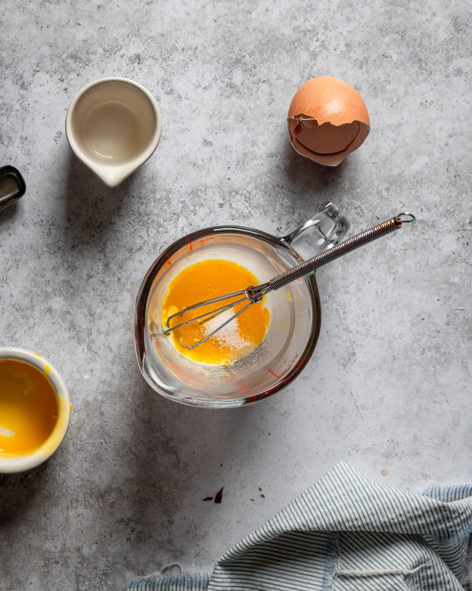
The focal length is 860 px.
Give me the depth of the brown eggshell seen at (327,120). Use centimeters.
54.5 cm

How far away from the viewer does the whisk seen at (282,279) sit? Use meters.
0.481 m

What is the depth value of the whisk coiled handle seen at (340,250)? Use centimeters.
43.8 cm

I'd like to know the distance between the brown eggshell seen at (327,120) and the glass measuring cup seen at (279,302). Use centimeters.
11.9 cm

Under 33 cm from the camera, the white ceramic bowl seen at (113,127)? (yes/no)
no

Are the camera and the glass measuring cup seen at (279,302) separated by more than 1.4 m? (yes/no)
no

